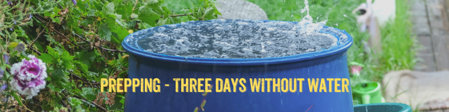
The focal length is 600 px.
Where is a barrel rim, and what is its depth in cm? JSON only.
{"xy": [241, 60], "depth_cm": 133.5}
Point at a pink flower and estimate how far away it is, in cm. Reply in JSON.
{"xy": [28, 77], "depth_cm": 124.3}
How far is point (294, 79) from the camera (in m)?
1.38
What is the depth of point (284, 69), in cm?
136.6
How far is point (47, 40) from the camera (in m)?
1.77
